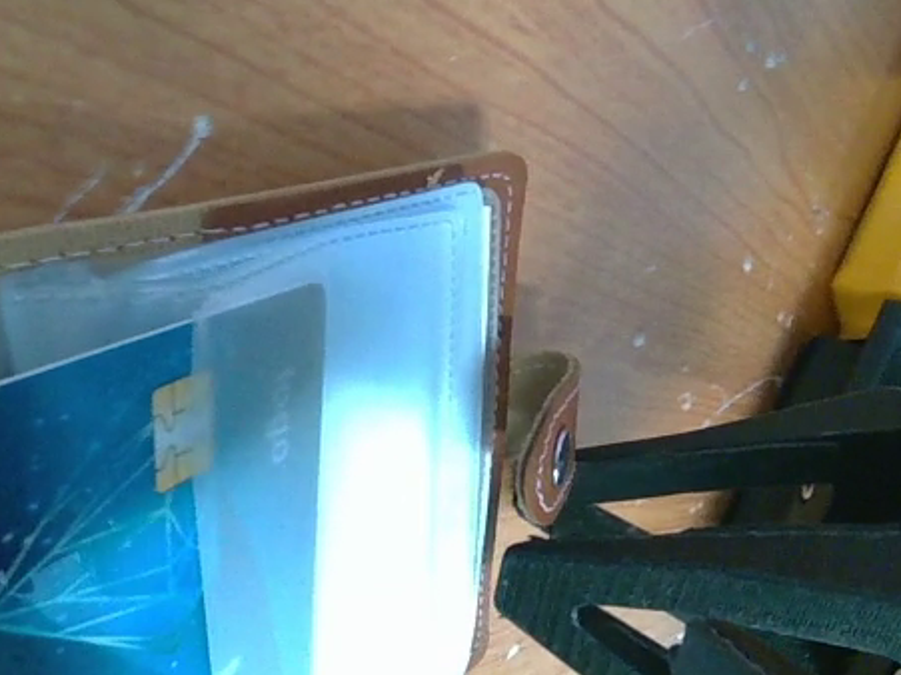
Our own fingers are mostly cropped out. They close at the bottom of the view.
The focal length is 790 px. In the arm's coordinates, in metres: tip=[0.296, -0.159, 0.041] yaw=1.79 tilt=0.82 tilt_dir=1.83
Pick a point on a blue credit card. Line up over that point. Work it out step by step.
Blue credit card: pixel (114, 500)
Where the gripper would land: (278, 600)
Error right in the picture ≈ -0.021 m
Error up in the picture ≈ 0.026 m
Picture right, in the arm's axes = (cos(yaw), sin(yaw)) = (cos(1.79), sin(1.79)) = (-0.217, 0.976)
Picture up, in the arm's axes = (-sin(yaw), cos(yaw)) = (-0.976, -0.217)
Move = error right × picture right + error up × picture up = -0.021 × (-0.217, 0.976) + 0.026 × (-0.976, -0.217) = (-0.021, -0.026) m
Goal = tip + move = (0.296, -0.159) + (-0.021, -0.026) = (0.275, -0.185) m
Distance to move = √((-0.021)² + (-0.026)²) = 0.033 m
Lined up before moving (within 0.02 m)? 0.033 ≥ 0.02, so no
